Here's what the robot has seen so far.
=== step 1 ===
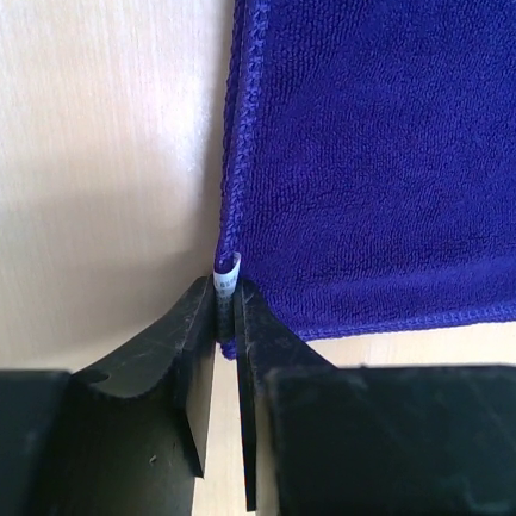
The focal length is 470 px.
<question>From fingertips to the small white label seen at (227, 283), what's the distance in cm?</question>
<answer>1.2 cm</answer>
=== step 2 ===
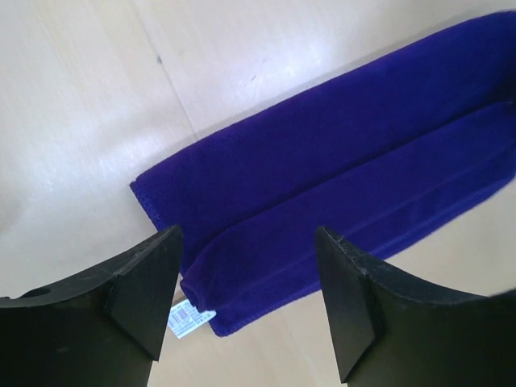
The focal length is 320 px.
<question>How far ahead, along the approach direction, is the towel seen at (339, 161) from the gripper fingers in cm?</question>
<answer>8.0 cm</answer>
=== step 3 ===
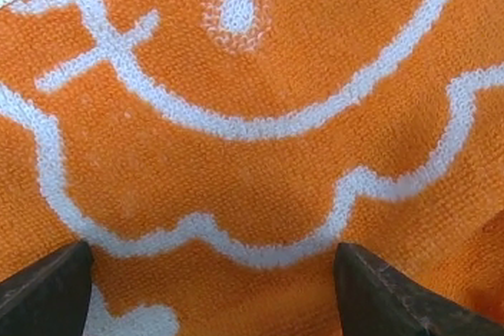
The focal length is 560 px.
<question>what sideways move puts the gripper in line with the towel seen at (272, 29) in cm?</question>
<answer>1.6 cm to the right</answer>
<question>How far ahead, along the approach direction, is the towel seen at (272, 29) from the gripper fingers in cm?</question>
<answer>3.8 cm</answer>
